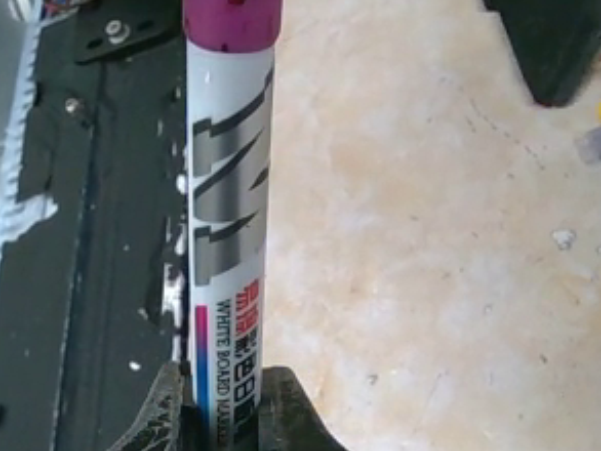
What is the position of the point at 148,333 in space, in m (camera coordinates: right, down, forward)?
(-0.070, 0.050, 0.368)

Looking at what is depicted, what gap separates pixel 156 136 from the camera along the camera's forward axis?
1.395ft

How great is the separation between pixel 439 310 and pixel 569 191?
0.068 metres

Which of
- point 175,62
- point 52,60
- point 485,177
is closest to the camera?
point 485,177

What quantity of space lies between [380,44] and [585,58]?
0.314m

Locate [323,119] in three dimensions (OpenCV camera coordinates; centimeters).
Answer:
(1.0, -5.0, 38.6)

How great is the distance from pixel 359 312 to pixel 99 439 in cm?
13.0

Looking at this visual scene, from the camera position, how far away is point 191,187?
100 millimetres

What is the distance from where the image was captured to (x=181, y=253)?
0.383 m

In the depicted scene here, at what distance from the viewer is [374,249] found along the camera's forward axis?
1.120ft

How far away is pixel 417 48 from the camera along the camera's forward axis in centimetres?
38.2

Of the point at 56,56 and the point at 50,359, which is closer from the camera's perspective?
the point at 50,359

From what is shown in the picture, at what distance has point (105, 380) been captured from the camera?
1.194 ft

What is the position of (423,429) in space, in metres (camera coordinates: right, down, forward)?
(0.046, 0.076, 0.297)

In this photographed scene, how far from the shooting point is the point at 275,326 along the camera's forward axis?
0.344 m

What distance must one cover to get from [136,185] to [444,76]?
0.162 metres

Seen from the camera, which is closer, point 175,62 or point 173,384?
point 173,384

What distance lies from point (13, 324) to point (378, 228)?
0.194 meters

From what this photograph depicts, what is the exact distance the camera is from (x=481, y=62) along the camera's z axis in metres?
0.363

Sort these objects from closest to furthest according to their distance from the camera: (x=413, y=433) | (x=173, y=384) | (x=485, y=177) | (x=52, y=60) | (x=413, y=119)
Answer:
1. (x=173, y=384)
2. (x=413, y=433)
3. (x=485, y=177)
4. (x=413, y=119)
5. (x=52, y=60)

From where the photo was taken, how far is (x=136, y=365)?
362mm

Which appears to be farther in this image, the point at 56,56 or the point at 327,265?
the point at 56,56

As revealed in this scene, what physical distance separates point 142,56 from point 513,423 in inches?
11.46
